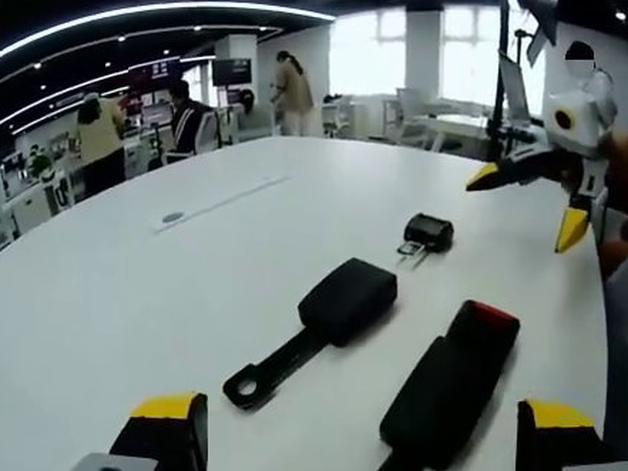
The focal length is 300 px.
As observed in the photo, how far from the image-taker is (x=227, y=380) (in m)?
0.187

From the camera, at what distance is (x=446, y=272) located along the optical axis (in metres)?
0.283

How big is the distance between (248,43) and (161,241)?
6.208 m

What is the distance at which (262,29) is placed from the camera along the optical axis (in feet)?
16.203

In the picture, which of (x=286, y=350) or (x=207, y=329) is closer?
(x=286, y=350)

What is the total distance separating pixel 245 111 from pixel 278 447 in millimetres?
4111

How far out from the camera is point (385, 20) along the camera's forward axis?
3.970 m

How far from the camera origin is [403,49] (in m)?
3.969

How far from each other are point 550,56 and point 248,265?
4.474 meters

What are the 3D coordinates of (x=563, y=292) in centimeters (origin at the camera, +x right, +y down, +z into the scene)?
(25.6, 5.6, 22.9)

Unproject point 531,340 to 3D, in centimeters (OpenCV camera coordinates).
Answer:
(17.6, 8.5, 18.7)

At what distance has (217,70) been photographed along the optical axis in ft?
11.753

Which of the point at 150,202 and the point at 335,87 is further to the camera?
the point at 335,87

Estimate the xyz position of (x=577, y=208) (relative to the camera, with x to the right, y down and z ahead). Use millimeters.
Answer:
(251, -32, 207)

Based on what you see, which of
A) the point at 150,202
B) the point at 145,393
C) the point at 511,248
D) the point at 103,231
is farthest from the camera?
the point at 150,202

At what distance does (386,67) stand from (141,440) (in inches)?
204.77

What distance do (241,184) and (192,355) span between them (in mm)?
440

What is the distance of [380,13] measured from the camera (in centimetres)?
395.7

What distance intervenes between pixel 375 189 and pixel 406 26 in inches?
188.04

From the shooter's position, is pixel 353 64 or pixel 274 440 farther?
pixel 353 64

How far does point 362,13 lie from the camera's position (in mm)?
4155

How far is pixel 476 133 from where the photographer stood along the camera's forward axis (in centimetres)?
176.9

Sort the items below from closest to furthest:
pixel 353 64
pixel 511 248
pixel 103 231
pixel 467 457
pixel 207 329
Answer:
pixel 467 457, pixel 207 329, pixel 511 248, pixel 103 231, pixel 353 64
